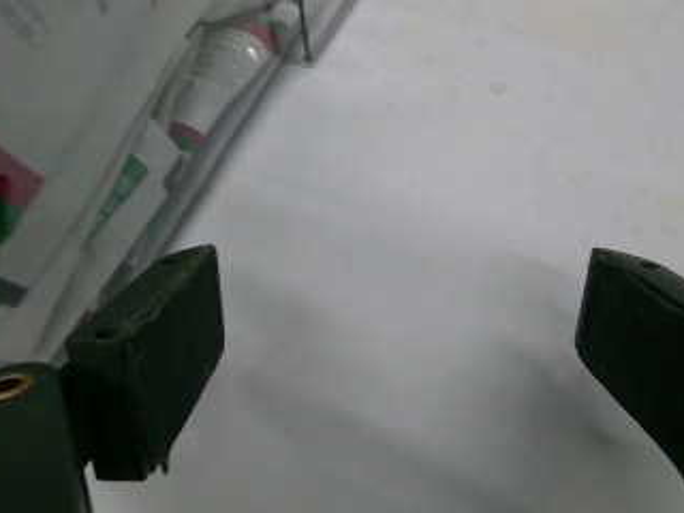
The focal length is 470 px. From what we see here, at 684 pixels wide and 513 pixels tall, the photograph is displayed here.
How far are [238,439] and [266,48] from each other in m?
0.119

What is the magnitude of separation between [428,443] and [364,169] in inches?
3.12

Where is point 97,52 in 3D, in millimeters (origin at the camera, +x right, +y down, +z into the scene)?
(-46, -38, 88)

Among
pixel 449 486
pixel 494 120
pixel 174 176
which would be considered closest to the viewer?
pixel 449 486

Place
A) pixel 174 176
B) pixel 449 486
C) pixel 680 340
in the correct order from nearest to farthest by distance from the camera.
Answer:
pixel 680 340 → pixel 449 486 → pixel 174 176

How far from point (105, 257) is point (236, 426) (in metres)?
0.049

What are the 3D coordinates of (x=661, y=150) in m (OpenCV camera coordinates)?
(0.099, -0.033, 0.138)

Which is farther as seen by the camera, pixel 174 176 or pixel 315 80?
pixel 315 80

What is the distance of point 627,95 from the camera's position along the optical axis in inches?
5.90

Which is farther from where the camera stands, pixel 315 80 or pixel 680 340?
pixel 315 80

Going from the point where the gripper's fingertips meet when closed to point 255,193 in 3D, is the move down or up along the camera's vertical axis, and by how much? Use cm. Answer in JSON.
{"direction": "up", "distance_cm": 2.5}

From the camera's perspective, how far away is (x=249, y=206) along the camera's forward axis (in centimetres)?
13.8

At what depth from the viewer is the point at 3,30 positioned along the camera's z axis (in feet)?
0.234

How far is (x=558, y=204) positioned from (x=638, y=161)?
0.031m

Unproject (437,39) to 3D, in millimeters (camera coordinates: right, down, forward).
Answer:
(35, -79, 168)

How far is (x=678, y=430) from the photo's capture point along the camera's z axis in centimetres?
6.8

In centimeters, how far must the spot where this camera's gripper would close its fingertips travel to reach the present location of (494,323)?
2.8

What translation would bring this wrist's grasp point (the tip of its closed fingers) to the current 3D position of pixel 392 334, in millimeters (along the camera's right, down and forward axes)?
(-1, 13, 4)

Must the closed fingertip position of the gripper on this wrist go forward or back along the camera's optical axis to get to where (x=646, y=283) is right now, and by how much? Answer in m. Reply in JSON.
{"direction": "back", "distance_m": 0.037}

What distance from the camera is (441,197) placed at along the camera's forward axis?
13.5 cm

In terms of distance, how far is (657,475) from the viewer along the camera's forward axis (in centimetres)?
9.7

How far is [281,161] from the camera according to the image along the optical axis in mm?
145

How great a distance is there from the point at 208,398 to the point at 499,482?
69mm

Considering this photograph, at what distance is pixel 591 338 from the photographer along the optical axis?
0.087m

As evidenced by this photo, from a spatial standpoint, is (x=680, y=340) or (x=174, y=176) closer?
(x=680, y=340)

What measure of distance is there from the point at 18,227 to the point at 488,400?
102 mm

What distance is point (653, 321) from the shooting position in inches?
2.84
